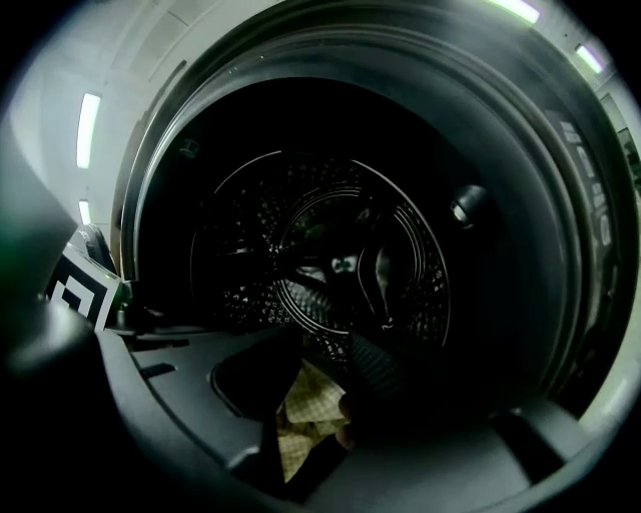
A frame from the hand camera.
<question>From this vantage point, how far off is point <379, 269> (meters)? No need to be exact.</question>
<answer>I'd estimate 0.43 m.</answer>
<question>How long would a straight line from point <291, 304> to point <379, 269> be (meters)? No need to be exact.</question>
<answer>roughly 0.32 m</answer>
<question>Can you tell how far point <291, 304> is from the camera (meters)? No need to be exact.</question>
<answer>About 0.52 m from the camera.</answer>
